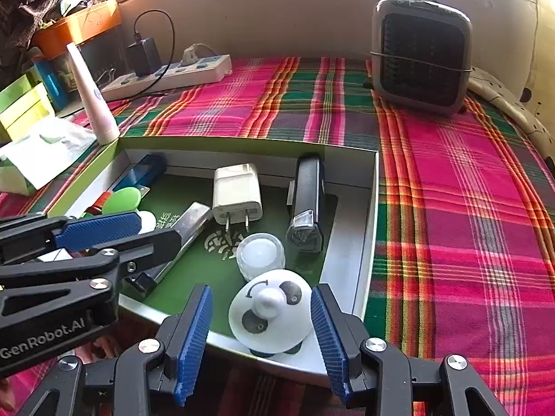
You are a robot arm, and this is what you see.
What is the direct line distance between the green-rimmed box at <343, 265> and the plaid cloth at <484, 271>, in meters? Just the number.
0.101
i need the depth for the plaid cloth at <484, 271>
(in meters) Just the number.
0.142
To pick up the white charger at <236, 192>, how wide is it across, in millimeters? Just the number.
32
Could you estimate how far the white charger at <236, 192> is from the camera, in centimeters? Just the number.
18.9
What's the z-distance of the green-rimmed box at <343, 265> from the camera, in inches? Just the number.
6.5
